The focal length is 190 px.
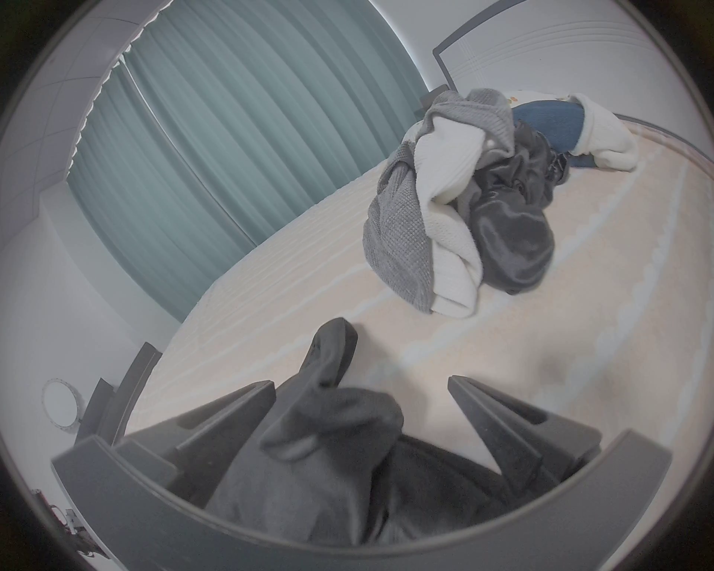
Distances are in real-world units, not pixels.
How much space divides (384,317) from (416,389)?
7.5 cm

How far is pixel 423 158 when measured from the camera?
0.472 ft

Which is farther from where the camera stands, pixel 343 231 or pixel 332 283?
pixel 343 231

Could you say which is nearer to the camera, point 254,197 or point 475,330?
point 475,330

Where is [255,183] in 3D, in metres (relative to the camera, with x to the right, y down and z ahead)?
(-0.702, -0.706, 1.144)

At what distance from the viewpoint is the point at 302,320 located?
0.254 meters

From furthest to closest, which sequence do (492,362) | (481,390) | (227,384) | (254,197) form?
(254,197), (227,384), (492,362), (481,390)

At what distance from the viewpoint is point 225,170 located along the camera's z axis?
1.052 m

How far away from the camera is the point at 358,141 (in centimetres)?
111.0

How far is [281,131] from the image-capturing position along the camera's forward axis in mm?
988

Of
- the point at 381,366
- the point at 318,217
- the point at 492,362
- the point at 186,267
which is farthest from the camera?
the point at 186,267

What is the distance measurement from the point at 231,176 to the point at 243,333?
1307 mm

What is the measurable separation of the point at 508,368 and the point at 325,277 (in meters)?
0.264

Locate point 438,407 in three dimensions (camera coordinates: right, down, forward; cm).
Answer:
(5.0, 7.4, 10.0)

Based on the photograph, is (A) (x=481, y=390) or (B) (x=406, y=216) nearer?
(A) (x=481, y=390)

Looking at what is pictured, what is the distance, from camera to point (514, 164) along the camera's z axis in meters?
0.107

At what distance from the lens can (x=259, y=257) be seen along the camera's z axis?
2.607ft

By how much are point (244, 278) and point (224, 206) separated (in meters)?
0.921

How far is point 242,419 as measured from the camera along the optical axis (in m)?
0.064

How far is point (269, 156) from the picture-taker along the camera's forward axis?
3.490 ft

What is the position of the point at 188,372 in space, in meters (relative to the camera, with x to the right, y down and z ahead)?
(-0.419, 0.215, 0.358)

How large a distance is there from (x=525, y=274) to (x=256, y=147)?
1497 millimetres

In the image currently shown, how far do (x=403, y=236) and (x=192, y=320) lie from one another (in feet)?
3.601
